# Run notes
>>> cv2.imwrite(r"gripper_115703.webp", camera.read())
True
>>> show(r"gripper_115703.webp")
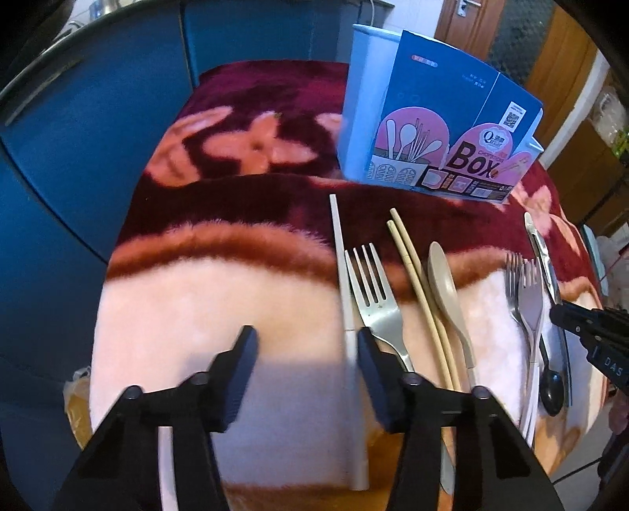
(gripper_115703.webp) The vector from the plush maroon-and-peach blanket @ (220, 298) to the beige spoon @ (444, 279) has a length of 13 centimetres.
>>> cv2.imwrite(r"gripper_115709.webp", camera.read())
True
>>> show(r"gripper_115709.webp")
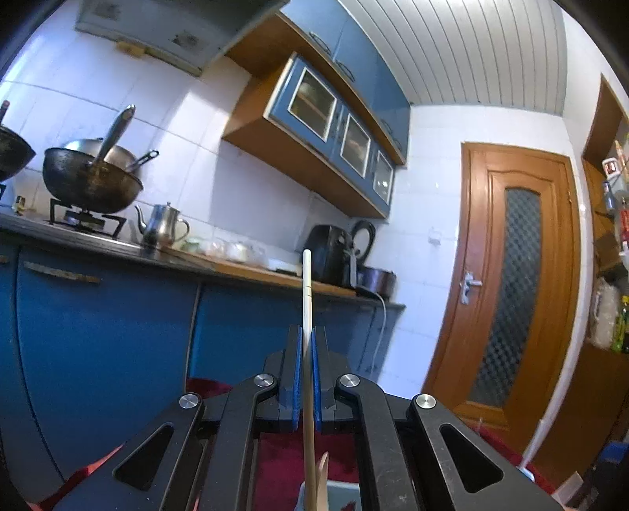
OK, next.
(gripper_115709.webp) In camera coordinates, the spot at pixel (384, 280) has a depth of 130 centimetres.
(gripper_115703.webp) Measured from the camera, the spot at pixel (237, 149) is 19 centimetres away.
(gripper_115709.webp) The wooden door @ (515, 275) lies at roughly 99 centimetres from the camera.
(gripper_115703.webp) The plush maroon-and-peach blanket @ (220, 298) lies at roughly 13 centimetres from the camera.
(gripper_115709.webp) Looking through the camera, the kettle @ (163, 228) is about 71 centimetres away.
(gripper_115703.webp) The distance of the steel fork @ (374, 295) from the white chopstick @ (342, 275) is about 2 centimetres.
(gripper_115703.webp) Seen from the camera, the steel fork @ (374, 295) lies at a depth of 13 centimetres.
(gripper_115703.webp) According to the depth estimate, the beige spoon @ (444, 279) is 13 centimetres from the camera.
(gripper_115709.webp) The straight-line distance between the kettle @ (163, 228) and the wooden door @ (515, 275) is 168 centimetres.
